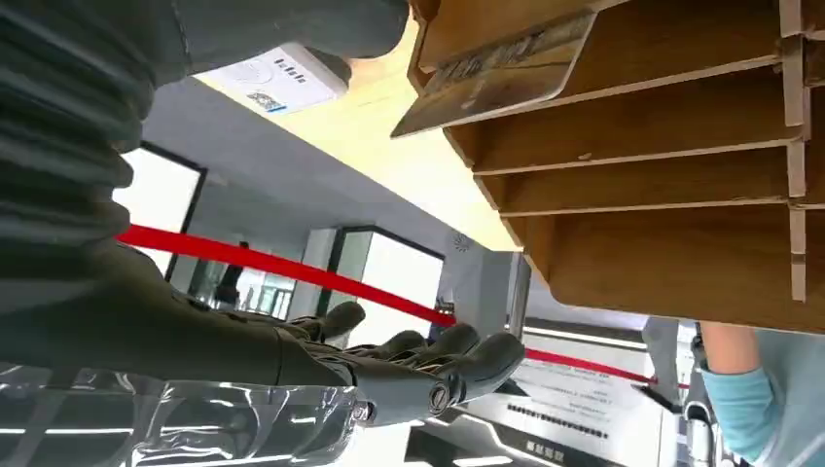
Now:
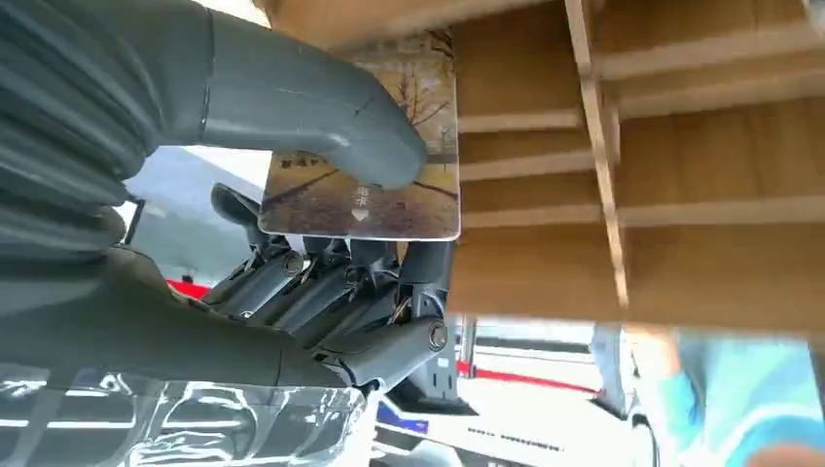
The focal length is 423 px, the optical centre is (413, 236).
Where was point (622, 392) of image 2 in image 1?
[676, 382]
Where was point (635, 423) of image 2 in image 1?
[690, 416]
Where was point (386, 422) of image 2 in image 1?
hidden
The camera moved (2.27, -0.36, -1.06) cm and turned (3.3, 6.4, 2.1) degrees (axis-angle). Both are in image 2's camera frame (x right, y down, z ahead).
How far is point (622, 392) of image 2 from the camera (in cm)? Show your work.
Same point in image 1: (676, 382)
Lens distortion: small
With the camera's turn undone = (676, 382) rotated by (-3.3, -6.4, -2.1) degrees = (624, 391)
Shift in x = 624 - 622 = 2 px, too small to triangulate
Depth: about 306.8 cm
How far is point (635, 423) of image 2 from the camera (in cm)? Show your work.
Same point in image 1: (690, 416)
Lens distortion: small
With the camera's turn undone = (690, 416) rotated by (-3.3, -6.4, -2.1) degrees = (639, 424)
Shift in x = 639 - 635 = 4 px, too small to triangulate
Depth: about 187.5 cm
